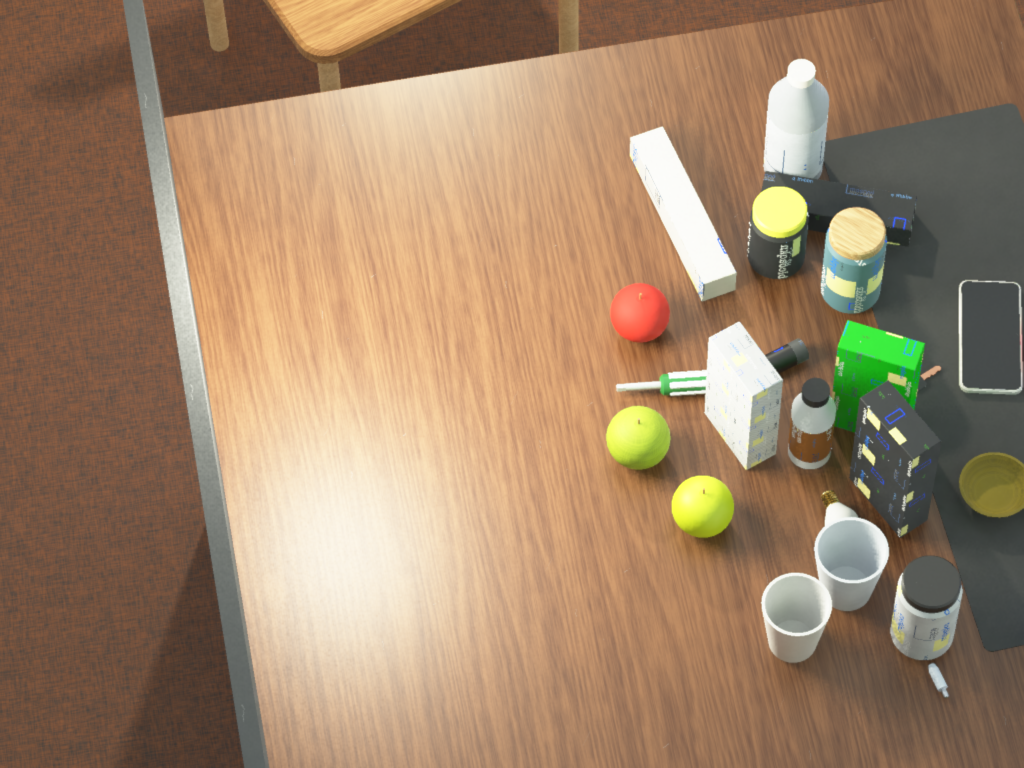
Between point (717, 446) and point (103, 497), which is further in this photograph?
point (103, 497)

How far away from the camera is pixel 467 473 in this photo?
393.1 cm

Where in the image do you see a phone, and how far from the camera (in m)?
[990, 337], 3.992 m

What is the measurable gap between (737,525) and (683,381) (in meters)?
0.177

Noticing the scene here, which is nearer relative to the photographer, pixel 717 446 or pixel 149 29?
pixel 717 446

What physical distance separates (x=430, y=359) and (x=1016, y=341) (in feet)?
2.141

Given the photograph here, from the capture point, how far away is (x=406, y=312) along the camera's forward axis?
4034 mm

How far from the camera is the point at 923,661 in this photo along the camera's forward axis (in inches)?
149.94

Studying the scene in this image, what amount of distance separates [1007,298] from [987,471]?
22.2cm

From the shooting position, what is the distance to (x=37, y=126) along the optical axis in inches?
208.50

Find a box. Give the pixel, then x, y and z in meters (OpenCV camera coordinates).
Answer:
(872, 368), at (0.383, -0.016, 3.815)

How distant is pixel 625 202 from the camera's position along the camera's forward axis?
13.457 feet

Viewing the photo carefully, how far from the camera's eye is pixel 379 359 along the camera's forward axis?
13.139 ft

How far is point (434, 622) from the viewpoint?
151.26 inches

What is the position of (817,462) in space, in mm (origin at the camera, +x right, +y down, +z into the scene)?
(333, 86, 3915)

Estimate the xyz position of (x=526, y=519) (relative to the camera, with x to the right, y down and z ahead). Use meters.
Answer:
(0.016, 0.147, 3.901)

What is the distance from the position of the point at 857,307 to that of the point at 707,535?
0.337 m

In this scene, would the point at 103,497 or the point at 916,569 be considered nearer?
the point at 916,569

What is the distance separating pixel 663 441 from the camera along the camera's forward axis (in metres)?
3.891
